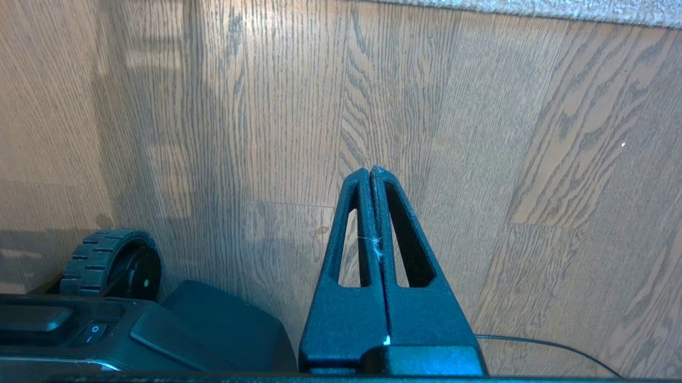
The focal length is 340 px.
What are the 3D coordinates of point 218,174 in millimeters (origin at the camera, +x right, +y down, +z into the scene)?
(-175, -29, 486)

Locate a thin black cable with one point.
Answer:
(549, 344)

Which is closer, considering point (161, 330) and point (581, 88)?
point (161, 330)

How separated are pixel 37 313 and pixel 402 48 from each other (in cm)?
47.6

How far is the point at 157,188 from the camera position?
1.634 ft

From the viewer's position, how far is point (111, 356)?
30.3 centimetres

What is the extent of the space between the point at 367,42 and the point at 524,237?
0.36 metres

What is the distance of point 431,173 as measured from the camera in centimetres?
47.0

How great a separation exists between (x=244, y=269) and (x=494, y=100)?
44.1cm

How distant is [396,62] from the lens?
16.27 inches

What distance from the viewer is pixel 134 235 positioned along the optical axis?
48.2 centimetres

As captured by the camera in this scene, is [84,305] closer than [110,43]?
Yes

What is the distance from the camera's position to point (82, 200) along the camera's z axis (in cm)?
51.0

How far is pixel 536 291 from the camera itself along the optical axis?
546 mm

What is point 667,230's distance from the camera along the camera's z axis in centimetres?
50.4

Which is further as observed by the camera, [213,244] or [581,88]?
[213,244]

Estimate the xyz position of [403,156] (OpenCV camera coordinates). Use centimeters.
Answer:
(8.2, -5.2, 46.2)

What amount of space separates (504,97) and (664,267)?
0.40 m
